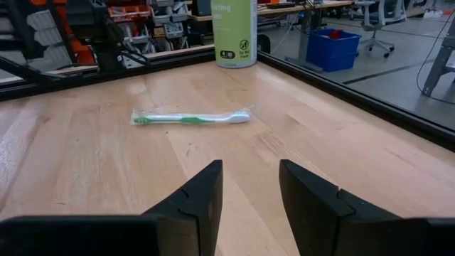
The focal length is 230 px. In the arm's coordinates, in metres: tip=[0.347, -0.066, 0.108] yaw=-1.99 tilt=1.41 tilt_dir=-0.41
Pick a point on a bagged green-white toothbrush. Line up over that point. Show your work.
Bagged green-white toothbrush: pixel (143, 117)
Spot straight below the gripper: below the picture
Error right in the picture ≈ -0.161 m
Error up in the picture ≈ 0.252 m
Picture right, in the arm's axes = (cos(yaw), sin(yaw)) = (cos(-1.99), sin(-1.99)) = (-0.407, -0.913)
Picture up, in the arm's axes = (-sin(yaw), cos(yaw)) = (0.913, -0.407)
Move = error right × picture right + error up × picture up = -0.161 × (-0.407, -0.913) + 0.252 × (0.913, -0.407) = (0.296, 0.044) m
New position = tip + move = (0.347, -0.066) + (0.296, 0.044) = (0.643, -0.022) m
Length of the move = √(0.296² + 0.044²) = 0.299 m
Lined up before moving (within 0.02 m)? 0.299 ≥ 0.02, so no
